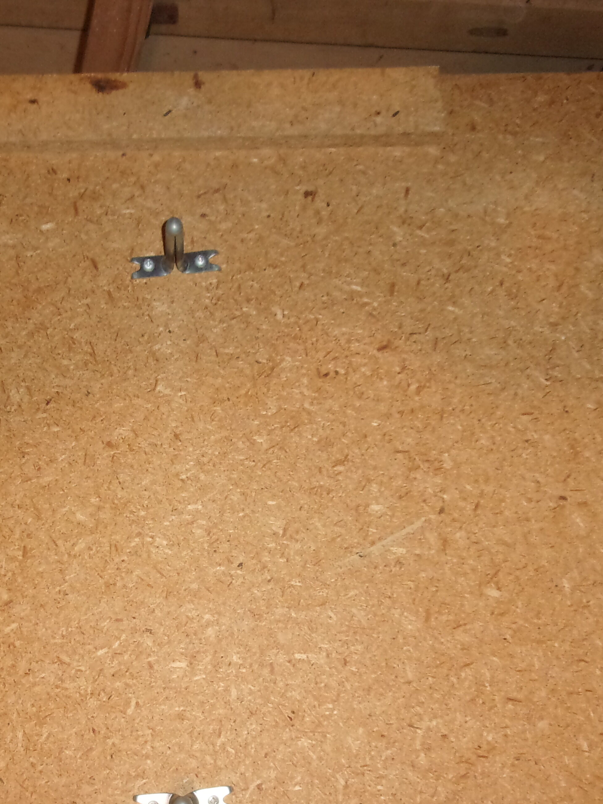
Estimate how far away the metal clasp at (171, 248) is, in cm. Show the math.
Edge pixels: (130, 261), (218, 252)
Physical size ≈ 3.4 cm
Apparent size = √((218 − 130)² + (261 − 252)²) = 88 px
Focal length ≈ 1150 px
Distance from the camera = focal length × physical size / apparent size = 1150 × 3.4 / 88 = 44.4 cm
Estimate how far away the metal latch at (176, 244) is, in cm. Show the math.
Edge pixels: (130, 261), (218, 252)
Physical size ≈ 3.4 cm
Apparent size = √((218 − 130)² + (261 − 252)²) = 88 px
Distance from the camera = focal length × physical size / apparent size = 1150 × 3.4 / 88 = 44.4 cm
